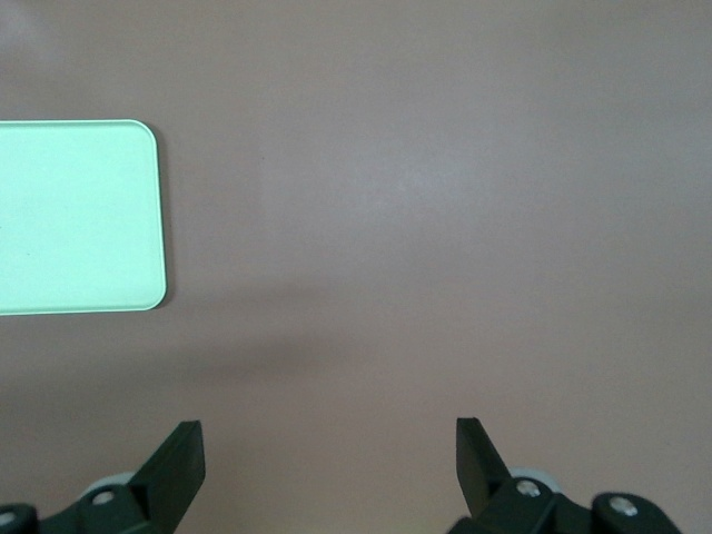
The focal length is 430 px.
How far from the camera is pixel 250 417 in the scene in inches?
25.32

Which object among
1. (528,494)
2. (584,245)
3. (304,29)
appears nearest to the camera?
(528,494)

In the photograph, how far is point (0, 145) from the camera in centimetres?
58.7

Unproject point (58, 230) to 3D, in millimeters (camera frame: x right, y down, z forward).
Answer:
(-423, -53, 600)

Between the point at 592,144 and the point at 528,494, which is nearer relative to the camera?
the point at 528,494

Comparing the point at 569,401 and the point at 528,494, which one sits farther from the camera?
the point at 569,401

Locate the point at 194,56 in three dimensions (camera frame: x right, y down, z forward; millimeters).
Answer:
(-227, -294, 589)

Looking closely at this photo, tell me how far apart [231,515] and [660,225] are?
78.7 centimetres

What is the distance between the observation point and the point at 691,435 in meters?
0.678

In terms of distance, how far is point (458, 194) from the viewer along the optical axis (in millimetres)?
625

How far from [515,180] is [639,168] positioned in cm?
18.8

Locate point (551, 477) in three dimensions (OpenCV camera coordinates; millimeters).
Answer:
(304, 331, 675)

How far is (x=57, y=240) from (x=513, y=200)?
655mm

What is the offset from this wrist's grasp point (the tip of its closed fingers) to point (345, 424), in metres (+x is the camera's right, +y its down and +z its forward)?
(-0.009, 0.176, 0.487)

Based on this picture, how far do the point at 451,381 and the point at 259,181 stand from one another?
408mm

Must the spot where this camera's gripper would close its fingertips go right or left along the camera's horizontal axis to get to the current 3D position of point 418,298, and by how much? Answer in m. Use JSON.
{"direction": "right", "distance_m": 0.099}

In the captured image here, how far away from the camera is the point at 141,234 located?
607 mm

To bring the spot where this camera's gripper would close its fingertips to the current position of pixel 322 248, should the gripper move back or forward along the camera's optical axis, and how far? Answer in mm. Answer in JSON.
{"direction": "forward", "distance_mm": 460}

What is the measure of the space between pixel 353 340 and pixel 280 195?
237 millimetres

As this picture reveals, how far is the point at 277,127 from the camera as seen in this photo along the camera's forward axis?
0.604 meters

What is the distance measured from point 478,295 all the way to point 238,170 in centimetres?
39.3

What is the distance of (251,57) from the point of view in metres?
0.593

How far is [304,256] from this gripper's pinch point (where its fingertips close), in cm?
47.1

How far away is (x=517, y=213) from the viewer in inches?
24.84

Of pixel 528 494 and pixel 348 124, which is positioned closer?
pixel 528 494

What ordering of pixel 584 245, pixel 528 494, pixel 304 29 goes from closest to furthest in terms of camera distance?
1. pixel 528 494
2. pixel 304 29
3. pixel 584 245

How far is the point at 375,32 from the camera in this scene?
0.597 m
